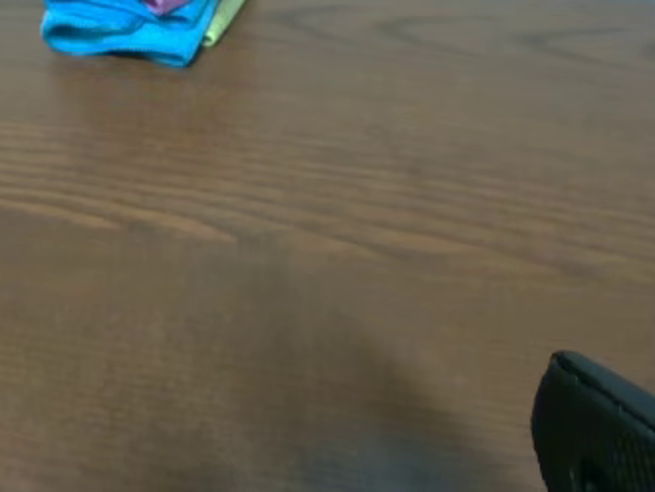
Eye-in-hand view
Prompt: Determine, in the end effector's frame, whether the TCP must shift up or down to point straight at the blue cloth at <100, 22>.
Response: down

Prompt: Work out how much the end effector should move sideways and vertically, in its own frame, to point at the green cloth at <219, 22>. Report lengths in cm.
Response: left by 1.2 cm and down by 5.4 cm

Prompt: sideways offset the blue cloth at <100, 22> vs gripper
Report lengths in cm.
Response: left by 9.5 cm

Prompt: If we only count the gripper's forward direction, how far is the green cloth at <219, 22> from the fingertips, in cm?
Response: around 41.9 cm

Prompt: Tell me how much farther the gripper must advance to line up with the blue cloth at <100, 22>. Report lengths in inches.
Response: around 14.8 in

